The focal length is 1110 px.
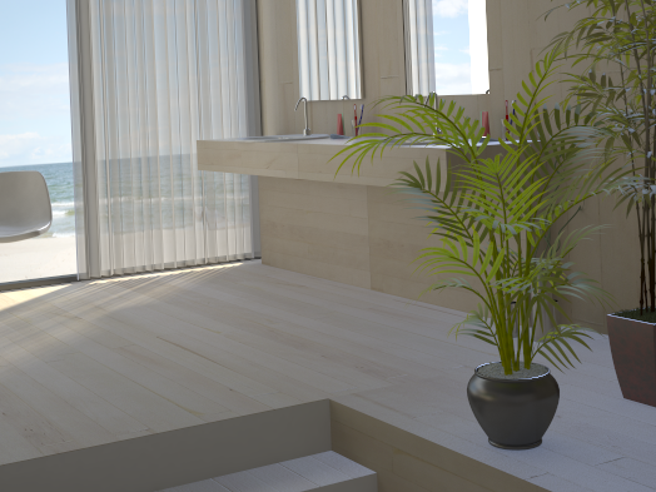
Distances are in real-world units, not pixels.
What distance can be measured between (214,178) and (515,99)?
240 cm

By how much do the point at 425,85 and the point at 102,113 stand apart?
195 cm

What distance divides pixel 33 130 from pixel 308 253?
1075 centimetres

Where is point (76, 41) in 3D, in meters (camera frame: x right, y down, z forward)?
(-1.41, -1.14, 6.12)

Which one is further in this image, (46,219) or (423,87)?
(46,219)

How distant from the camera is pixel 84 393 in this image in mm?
3976

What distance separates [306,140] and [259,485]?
255 cm

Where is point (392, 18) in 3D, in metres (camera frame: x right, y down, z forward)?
(0.33, -1.16, 5.56)

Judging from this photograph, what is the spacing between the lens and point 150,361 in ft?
14.5

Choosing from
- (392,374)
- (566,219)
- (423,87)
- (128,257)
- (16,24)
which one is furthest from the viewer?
(16,24)

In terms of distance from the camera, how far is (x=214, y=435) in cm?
358

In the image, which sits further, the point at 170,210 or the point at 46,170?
the point at 46,170

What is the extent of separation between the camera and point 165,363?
14.3 feet

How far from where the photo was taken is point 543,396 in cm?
312

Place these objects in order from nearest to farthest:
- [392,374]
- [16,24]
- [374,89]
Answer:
[392,374], [374,89], [16,24]

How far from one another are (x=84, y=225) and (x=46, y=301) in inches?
23.2

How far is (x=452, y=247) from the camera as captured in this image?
119 inches

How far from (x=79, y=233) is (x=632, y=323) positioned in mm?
3620

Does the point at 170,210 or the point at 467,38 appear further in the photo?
the point at 170,210

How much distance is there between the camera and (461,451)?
3205mm

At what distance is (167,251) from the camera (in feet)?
21.6

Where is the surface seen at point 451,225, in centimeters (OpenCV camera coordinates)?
(35, -6, 320)

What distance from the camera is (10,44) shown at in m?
15.8
